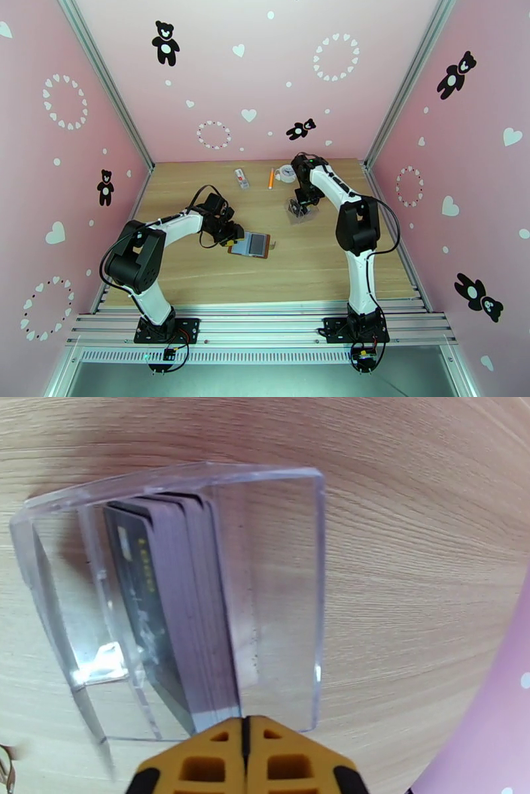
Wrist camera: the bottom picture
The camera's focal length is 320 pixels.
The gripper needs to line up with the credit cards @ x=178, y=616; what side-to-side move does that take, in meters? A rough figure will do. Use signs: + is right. -0.02
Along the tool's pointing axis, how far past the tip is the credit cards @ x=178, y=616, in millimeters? 8
